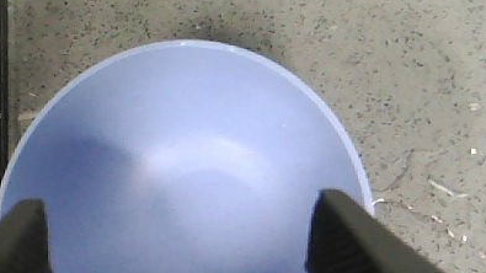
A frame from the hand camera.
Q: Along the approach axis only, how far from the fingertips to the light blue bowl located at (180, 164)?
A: 17 cm along the approach axis.
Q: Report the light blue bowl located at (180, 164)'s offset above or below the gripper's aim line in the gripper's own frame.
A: You'd move 8 cm down.
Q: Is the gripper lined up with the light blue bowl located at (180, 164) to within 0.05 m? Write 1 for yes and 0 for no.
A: 0
